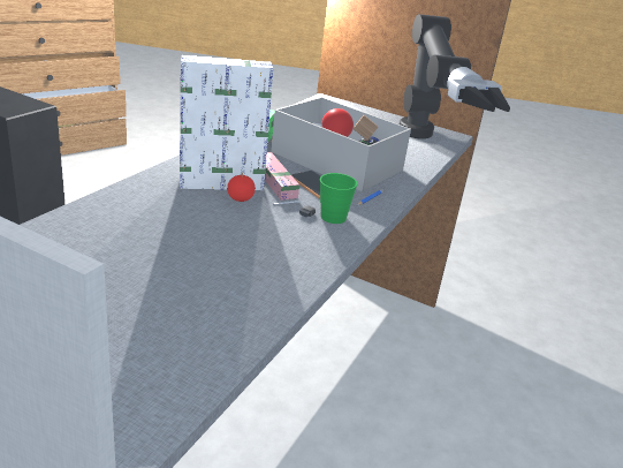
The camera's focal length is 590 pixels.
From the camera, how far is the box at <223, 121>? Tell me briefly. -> 4.2 feet or so.
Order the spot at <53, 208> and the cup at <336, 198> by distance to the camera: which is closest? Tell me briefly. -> The cup at <336, 198>, I think.
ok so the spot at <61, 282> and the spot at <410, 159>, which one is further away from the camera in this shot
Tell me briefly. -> My answer is the spot at <410, 159>.
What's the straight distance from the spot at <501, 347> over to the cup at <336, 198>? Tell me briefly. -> The distance is about 3.7 feet.
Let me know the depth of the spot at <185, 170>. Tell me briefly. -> Approximately 4.4 feet.
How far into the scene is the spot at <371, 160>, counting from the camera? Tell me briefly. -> 4.6 feet or so.
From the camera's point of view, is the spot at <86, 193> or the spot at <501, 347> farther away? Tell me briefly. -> The spot at <86, 193> is further.
